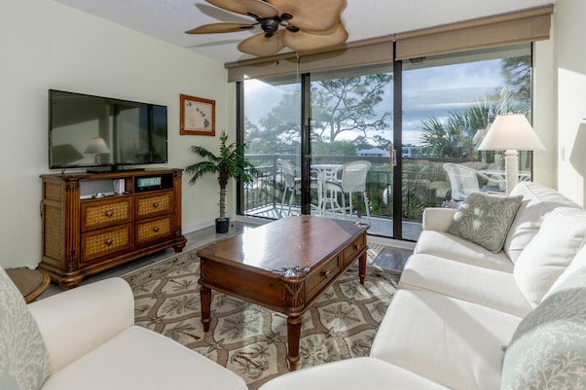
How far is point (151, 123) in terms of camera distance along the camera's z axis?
3.66 meters

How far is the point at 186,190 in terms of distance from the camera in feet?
14.6

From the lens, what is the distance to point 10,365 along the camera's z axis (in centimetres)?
77

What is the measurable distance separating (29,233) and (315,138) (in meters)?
3.34

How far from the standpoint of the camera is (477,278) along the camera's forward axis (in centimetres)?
175

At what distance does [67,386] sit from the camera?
0.92m

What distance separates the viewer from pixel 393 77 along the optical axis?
3842mm

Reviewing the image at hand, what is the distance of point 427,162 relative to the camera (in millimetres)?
3742

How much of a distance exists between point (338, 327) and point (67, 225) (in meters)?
2.33

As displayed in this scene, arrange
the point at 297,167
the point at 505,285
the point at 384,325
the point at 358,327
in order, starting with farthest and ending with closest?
the point at 297,167 > the point at 358,327 > the point at 505,285 > the point at 384,325

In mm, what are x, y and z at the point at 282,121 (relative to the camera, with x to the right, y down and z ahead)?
(-150, -1074, 4722)

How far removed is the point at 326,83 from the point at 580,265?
3.66 m

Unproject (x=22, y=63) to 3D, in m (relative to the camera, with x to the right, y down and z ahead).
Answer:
(-2.31, -1.12, 2.74)

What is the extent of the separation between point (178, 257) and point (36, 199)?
1.38 m

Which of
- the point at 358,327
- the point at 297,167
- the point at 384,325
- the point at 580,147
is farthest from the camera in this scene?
the point at 297,167

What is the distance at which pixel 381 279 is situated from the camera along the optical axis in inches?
112

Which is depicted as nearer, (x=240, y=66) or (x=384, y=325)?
(x=384, y=325)

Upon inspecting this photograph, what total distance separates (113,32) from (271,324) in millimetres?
3377

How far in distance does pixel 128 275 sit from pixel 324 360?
200 cm

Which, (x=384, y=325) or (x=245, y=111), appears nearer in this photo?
(x=384, y=325)

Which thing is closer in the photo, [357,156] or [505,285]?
[505,285]

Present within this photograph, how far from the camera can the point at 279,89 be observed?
4703 millimetres

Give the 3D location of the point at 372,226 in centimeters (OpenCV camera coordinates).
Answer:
(101, 40, 417)
